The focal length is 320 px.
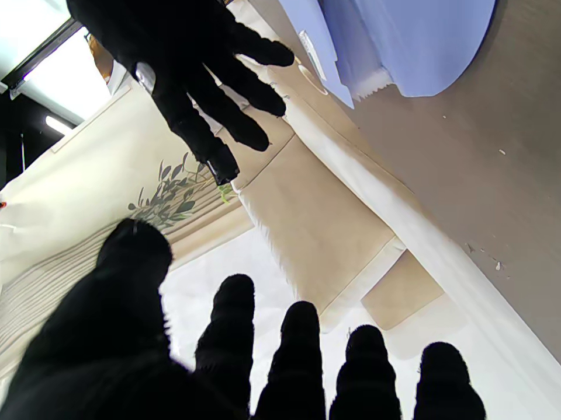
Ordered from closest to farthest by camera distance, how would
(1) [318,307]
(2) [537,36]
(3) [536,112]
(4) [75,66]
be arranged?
1. (2) [537,36]
2. (3) [536,112]
3. (1) [318,307]
4. (4) [75,66]

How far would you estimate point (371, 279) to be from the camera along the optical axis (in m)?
0.535

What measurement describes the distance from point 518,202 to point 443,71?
124mm

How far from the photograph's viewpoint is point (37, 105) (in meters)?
3.150

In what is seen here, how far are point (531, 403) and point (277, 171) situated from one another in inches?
24.33

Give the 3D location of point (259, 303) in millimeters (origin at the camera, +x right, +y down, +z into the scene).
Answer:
(-39, 174, 594)

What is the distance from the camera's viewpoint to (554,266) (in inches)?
10.03

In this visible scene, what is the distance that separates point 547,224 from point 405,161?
27.6 cm

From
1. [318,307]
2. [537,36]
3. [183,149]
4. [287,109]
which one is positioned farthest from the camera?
[183,149]

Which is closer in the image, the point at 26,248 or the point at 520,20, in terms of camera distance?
the point at 520,20

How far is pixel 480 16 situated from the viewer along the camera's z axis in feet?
0.535

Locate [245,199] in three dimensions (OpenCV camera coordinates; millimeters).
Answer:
(-82, -24, 769)

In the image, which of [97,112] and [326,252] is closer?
[326,252]

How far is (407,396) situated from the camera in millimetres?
436

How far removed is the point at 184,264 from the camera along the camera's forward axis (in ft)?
2.328

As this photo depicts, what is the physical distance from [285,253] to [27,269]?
78.0cm

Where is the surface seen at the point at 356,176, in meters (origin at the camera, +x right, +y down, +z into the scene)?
(0.162, -0.071, 0.668)

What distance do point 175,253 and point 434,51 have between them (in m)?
0.657

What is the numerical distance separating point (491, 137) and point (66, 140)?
1.357m

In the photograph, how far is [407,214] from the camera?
571 millimetres

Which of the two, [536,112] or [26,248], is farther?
[26,248]

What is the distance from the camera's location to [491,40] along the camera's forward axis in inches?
6.88

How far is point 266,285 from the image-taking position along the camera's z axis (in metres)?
0.609
